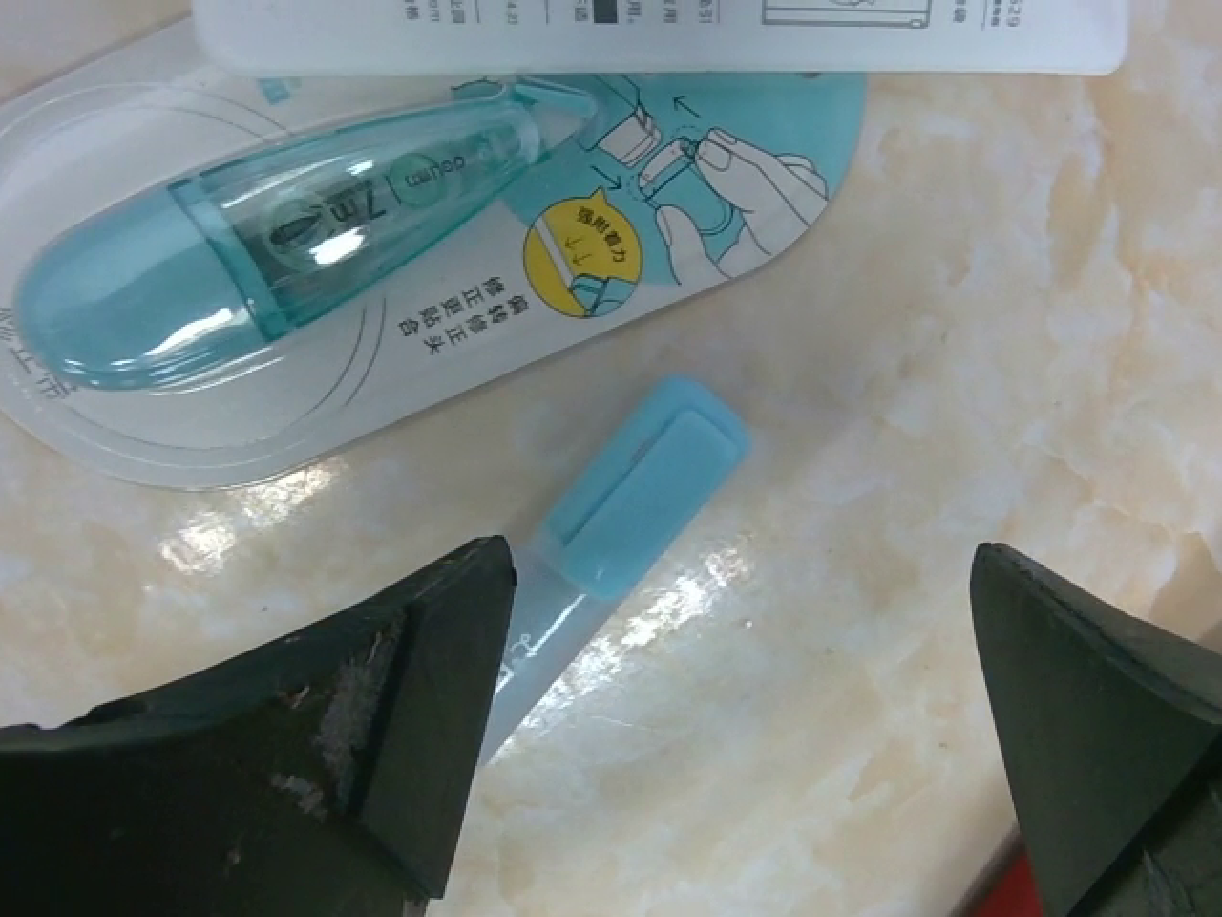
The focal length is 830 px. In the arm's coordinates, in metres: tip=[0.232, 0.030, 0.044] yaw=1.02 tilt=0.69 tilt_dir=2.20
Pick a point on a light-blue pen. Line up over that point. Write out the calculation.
Light-blue pen: pixel (650, 478)
Spot straight below the gripper: (690, 513)
Offset right in the picture ≈ -0.011 m
Offset up in the picture ≈ 0.012 m
Picture right, in the arm's axes = (cos(yaw), sin(yaw)) = (cos(1.02), sin(1.02)) = (0.523, 0.852)
Picture up, in the arm's axes = (-sin(yaw), cos(yaw)) = (-0.852, 0.523)
Move = offset right · picture right + offset up · picture up = -0.011 · (0.523, 0.852) + 0.012 · (-0.852, 0.523) = (-0.016, -0.003) m
Target = tip + move = (0.232, 0.030) + (-0.016, -0.003) = (0.216, 0.027) m
Length of the move = √((-0.016)² + (-0.003)²) = 0.016 m
Lined up before moving (within 0.02 m)? 0.016 < 0.02, so yes
